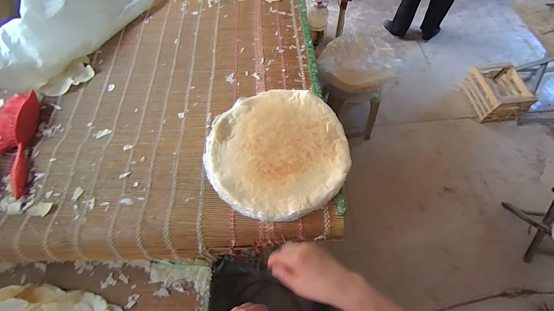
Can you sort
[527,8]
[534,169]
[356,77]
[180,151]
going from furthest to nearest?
[534,169] > [527,8] > [356,77] > [180,151]

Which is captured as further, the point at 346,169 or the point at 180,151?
the point at 180,151

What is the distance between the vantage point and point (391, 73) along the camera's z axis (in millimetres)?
1244

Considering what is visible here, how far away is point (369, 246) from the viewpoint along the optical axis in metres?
1.36

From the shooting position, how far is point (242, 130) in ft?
2.31

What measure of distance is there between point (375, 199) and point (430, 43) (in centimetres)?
154.3

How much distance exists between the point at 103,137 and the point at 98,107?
0.13m

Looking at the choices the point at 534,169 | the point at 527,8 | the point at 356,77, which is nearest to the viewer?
the point at 356,77

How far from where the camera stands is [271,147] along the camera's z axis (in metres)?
0.67

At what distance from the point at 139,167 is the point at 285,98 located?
0.46m

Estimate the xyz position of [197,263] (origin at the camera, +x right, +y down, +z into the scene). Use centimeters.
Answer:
(-22.5, 30.7, 70.9)

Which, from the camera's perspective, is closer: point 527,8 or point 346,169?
point 346,169

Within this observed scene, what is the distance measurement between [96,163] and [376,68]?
1.25m

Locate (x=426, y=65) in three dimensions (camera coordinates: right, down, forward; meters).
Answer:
(1.183, -0.711, 1.975)

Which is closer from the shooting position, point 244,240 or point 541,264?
point 244,240

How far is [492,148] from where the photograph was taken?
1685 mm

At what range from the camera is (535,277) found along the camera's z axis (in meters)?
1.27

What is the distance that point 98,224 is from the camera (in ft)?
2.12

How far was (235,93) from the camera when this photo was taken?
2.663 ft

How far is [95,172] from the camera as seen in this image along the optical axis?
71.8 cm

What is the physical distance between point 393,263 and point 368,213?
0.29 meters

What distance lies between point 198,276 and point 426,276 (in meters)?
1.22

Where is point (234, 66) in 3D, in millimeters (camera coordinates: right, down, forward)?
(-150, -316, 884)
